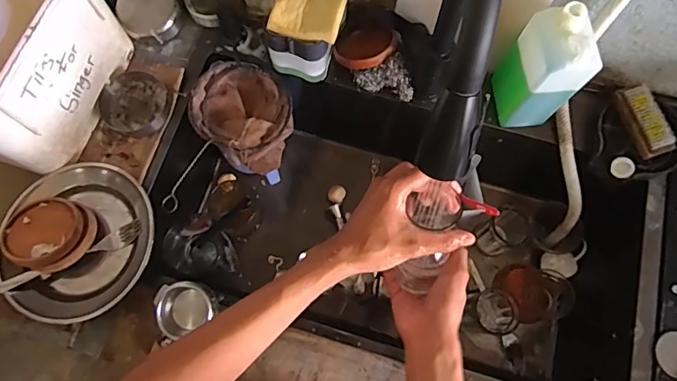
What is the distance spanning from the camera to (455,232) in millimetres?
496

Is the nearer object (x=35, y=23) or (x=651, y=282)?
(x=35, y=23)

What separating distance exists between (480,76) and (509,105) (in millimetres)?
341

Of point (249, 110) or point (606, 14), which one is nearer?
point (606, 14)

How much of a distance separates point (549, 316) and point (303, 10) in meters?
0.66

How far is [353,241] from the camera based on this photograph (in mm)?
490

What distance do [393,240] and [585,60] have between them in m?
0.32

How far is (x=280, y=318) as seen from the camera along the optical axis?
19.29 inches

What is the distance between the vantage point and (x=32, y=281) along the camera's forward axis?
658 mm

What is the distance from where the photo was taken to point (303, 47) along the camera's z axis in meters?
0.68

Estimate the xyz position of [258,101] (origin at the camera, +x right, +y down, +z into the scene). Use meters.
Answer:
(-0.127, -0.141, 0.757)

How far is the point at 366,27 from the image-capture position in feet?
2.56

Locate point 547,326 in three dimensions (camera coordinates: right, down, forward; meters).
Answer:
(0.366, 0.237, 0.877)

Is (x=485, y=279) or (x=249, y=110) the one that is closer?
(x=249, y=110)

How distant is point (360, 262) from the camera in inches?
19.13

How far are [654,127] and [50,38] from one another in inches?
32.28

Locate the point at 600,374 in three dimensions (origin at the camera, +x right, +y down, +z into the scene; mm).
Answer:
(417, 291, 802)

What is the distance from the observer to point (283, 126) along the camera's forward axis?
0.72m

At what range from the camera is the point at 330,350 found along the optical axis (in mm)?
654

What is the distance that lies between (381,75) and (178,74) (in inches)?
12.76

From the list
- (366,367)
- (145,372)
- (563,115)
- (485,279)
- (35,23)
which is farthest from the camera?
(485,279)

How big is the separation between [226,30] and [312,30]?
18.5cm

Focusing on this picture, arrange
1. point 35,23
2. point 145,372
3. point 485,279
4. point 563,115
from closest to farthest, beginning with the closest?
1. point 145,372
2. point 35,23
3. point 563,115
4. point 485,279
